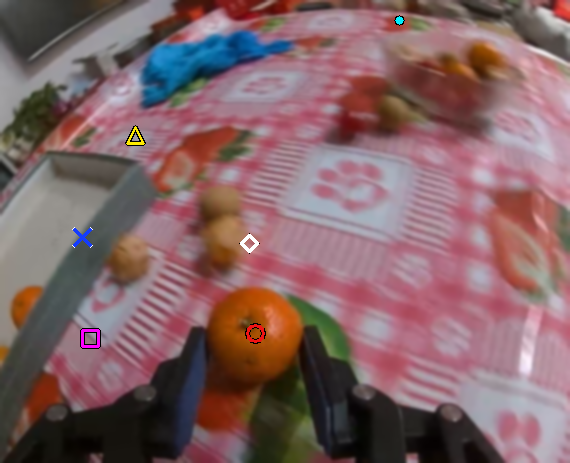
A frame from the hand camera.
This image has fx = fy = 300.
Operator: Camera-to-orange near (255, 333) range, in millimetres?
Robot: ~99 millimeters
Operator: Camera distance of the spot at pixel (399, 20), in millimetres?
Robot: ~377 millimeters
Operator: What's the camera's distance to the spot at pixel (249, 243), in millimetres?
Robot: ~175 millimeters
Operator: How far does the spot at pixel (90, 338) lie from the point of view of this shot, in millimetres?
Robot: ~156 millimeters
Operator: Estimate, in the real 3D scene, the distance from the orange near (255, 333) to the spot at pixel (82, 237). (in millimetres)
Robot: ~142 millimeters
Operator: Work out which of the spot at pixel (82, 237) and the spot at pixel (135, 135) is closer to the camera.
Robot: the spot at pixel (82, 237)
